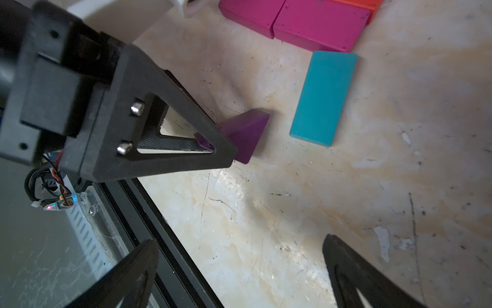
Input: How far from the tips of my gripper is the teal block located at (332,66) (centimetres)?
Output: 12.6 centimetres
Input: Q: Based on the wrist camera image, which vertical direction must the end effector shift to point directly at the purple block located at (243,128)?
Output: up
